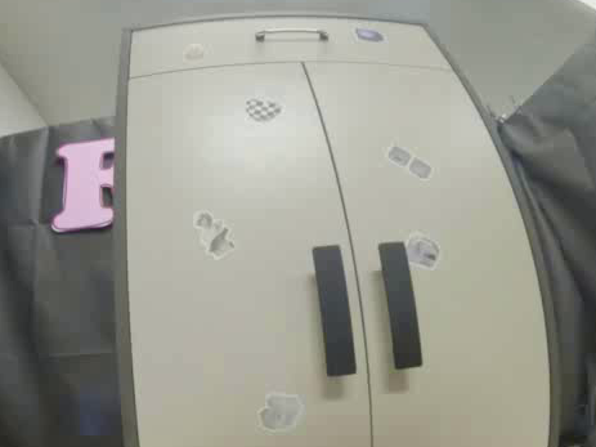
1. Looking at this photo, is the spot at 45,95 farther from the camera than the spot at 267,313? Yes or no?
yes
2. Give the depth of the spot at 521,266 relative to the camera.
18.3 in or so.
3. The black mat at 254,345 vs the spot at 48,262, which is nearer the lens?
I don't see a black mat.
